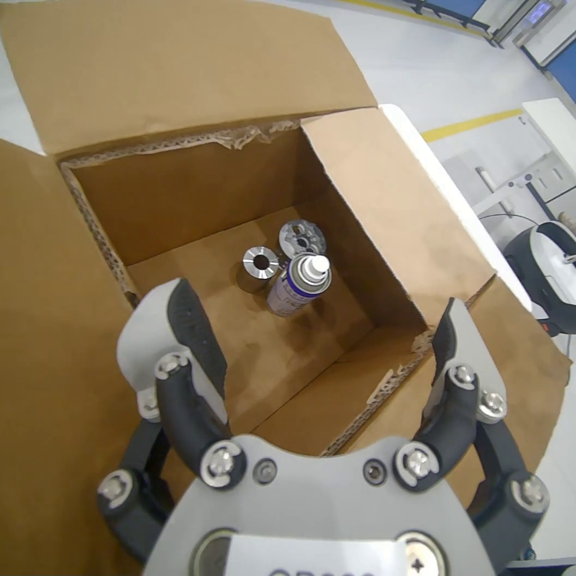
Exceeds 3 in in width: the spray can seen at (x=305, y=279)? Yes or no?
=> No
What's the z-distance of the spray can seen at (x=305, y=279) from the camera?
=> The camera is 9.6 in from the spray can seen at (x=305, y=279).
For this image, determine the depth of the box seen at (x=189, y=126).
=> Around 7.3 in.
